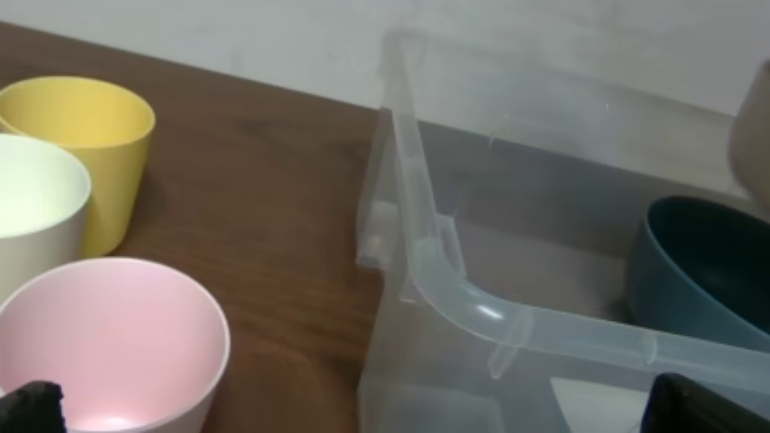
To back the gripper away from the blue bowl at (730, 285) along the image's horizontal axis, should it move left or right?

left

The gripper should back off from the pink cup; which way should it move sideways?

right

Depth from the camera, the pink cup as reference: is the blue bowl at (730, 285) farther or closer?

farther

